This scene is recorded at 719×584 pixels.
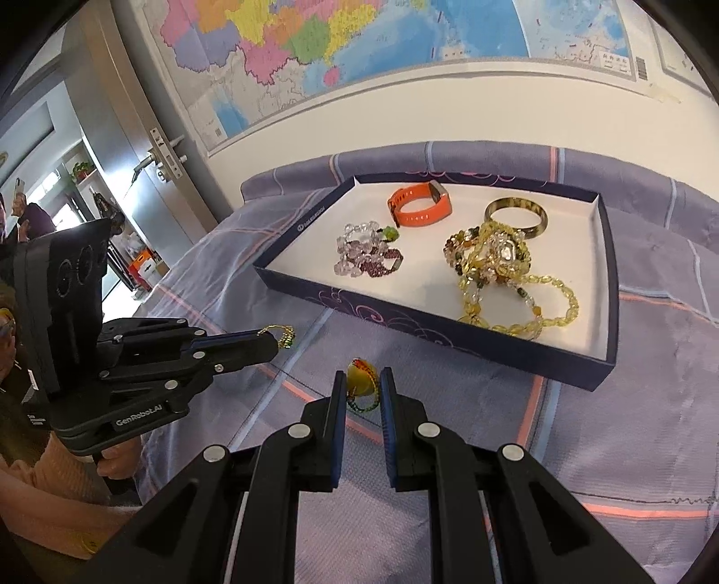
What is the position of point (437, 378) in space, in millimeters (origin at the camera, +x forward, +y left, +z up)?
(155, -45, -39)

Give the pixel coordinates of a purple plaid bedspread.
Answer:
(584,440)

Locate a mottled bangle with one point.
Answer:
(517, 216)

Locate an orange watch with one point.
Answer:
(420, 207)

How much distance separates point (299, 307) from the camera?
0.782 ft

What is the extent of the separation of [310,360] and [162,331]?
107mm

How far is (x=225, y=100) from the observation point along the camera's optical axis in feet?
1.356

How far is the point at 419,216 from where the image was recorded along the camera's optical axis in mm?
244

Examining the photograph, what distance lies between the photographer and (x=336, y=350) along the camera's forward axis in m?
0.193

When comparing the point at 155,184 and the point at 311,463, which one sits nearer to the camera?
the point at 311,463

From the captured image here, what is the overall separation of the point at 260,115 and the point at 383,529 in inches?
24.38

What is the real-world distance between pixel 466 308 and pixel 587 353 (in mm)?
88

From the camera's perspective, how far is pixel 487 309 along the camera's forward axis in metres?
0.171

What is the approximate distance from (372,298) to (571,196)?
0.215 meters

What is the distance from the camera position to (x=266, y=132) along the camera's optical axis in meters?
0.450

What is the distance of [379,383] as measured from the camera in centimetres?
12.0

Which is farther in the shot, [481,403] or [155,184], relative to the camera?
[155,184]

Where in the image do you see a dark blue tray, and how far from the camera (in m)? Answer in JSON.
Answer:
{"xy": [405, 324], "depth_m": 0.173}

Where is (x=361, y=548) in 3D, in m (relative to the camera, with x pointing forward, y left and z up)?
(0.100, 0.000, -0.119)

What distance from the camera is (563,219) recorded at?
0.642ft

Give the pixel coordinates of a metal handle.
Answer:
(143,163)

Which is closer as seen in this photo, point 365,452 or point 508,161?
point 365,452
